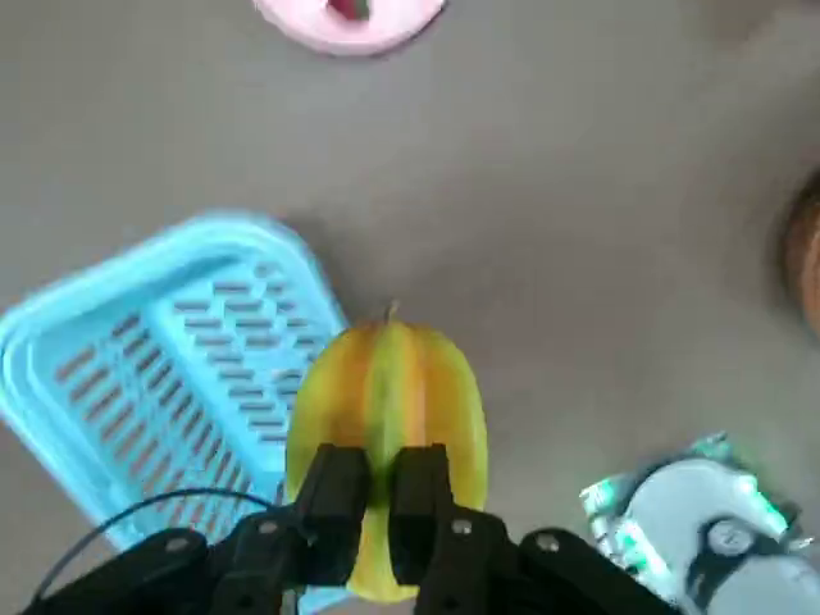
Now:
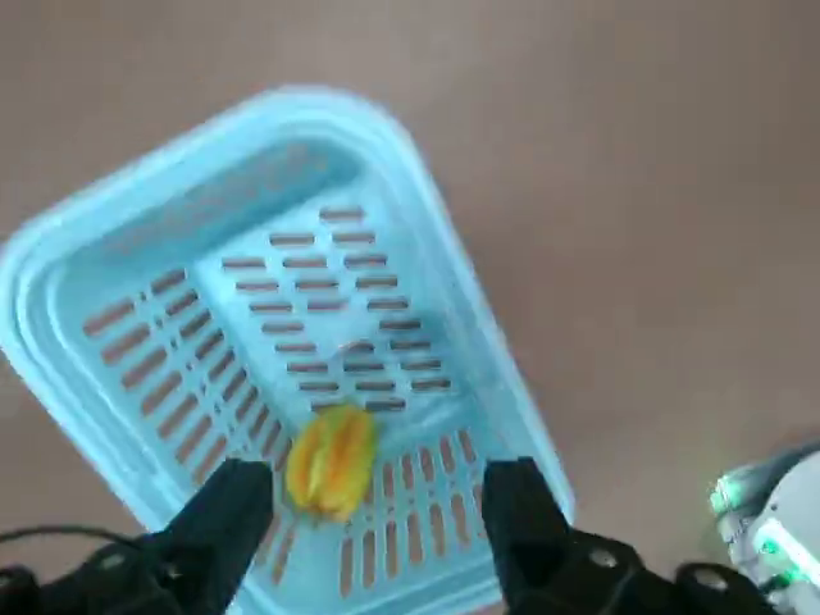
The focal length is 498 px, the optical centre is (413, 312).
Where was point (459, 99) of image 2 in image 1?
[372, 180]
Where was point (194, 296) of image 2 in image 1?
[146, 336]
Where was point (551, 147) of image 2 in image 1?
[448, 220]
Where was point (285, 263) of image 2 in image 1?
[226, 306]
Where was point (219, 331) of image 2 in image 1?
[169, 362]
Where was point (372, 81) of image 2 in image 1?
[299, 164]
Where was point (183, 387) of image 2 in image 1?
[137, 413]
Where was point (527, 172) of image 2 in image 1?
[428, 239]
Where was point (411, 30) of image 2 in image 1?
[332, 125]
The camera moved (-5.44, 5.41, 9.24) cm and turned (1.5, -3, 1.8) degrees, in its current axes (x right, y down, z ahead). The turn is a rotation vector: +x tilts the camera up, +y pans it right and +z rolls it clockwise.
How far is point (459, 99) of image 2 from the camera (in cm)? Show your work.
Match in image 1: (372, 180)
Lens distortion: small
Without the rotation = (372, 180) rotated by (-1.5, 3, -1.8) degrees = (394, 195)
Parallax in y = 195 - 99 = 96 px
Pixels from centre = 195 - 312 = -117 px
Depth = (focal length * move down - pixels from centre * move ahead) / parallax = (498 * 5.41 - (-117) * 9.24) / 96 = (2694.18 - (-1081.08)) / 96 = 3775.26 / 96 = 39.3 cm
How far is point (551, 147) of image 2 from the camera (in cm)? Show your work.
Match in image 1: (448, 220)
Lens distortion: small
Without the rotation = (448, 220) rotated by (-1.5, 3, -1.8) degrees = (471, 232)
Parallax in y = 232 - 147 = 85 px
Pixels from centre = 232 - 312 = -80 px
Depth = (focal length * move down - pixels from centre * move ahead) / parallax = (498 * 5.41 - (-80) * 9.24) / 85 = (2694.18 - (-739.2)) / 85 = 3433.38 / 85 = 40.4 cm
